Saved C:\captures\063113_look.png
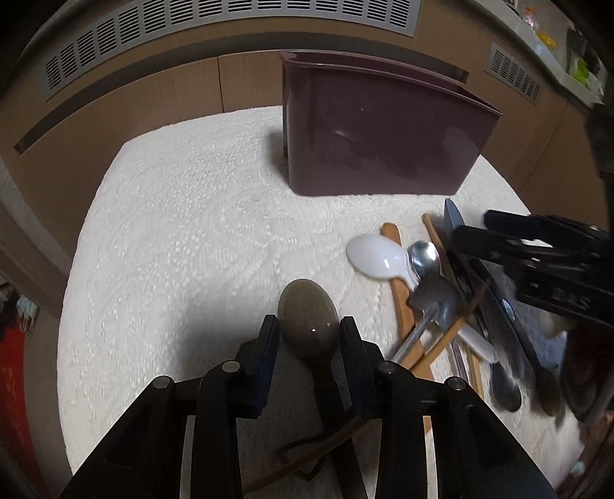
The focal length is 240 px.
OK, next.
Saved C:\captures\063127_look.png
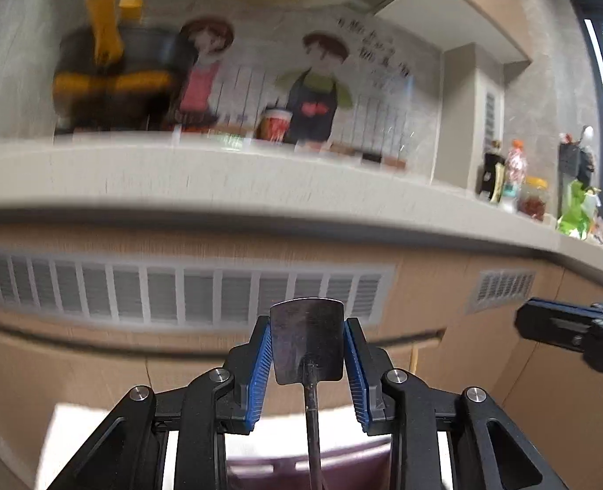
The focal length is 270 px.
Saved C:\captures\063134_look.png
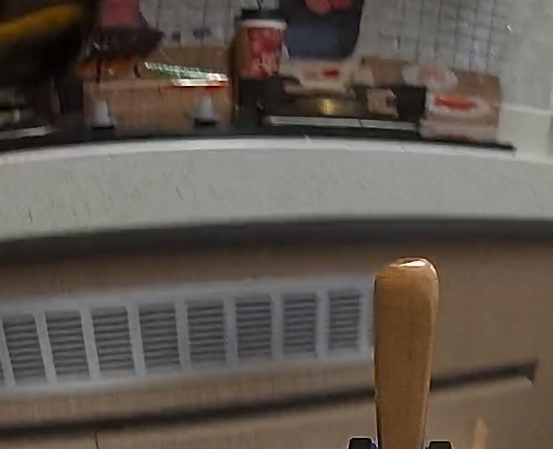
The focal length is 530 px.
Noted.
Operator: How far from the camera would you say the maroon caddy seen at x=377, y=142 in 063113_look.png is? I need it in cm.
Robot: Roughly 14.7 cm.
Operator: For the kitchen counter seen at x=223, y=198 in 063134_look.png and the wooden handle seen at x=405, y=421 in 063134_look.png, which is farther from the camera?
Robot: Probably the kitchen counter.
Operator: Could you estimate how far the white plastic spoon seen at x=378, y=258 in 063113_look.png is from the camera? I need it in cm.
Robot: Close to 15.0 cm.
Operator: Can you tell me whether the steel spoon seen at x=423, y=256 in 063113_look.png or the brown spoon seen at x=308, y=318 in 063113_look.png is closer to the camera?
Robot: The brown spoon is closer.
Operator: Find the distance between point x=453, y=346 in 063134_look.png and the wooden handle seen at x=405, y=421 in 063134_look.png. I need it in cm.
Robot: The distance is about 38.5 cm.
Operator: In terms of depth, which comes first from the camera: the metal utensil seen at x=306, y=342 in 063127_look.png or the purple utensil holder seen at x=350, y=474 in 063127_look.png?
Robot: Going with the metal utensil.
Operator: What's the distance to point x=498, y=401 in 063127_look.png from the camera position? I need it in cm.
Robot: Around 56.0 cm.
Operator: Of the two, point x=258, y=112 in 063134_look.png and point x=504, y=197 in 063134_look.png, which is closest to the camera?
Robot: The nearer one is point x=504, y=197 in 063134_look.png.
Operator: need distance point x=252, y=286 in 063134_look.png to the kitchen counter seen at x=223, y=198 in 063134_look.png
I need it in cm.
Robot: Just about 8.1 cm.
